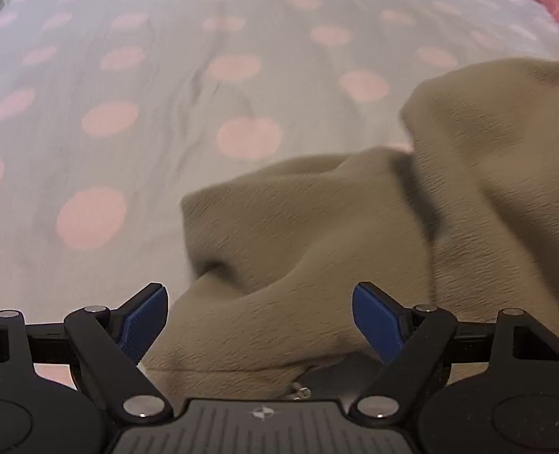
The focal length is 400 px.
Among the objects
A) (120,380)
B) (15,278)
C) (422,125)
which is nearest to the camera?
(120,380)

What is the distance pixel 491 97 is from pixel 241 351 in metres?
0.218

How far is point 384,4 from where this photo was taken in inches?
27.17

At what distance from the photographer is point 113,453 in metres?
0.051

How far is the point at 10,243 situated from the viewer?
329 millimetres

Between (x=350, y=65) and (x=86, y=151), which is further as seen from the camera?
(x=350, y=65)

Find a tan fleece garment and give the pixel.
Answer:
[446, 223]

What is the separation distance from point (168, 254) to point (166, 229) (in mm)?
27

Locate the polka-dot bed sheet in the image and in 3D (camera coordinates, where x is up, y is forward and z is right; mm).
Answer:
(152,79), at (199, 495, -172)

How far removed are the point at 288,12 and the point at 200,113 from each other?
1.065 feet

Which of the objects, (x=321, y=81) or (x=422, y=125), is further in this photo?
(x=321, y=81)

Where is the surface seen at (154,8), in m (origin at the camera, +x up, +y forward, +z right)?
(0.408, 0.639, -0.234)

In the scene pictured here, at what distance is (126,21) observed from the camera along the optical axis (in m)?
0.608

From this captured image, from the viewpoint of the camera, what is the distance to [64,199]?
1.201 ft

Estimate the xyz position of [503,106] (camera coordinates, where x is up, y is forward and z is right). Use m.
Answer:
(0.076, 0.223, 0.149)

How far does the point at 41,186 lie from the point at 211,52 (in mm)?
314

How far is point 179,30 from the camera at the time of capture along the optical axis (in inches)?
22.89

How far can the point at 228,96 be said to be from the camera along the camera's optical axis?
0.474 m

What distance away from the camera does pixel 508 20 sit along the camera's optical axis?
2.382 feet
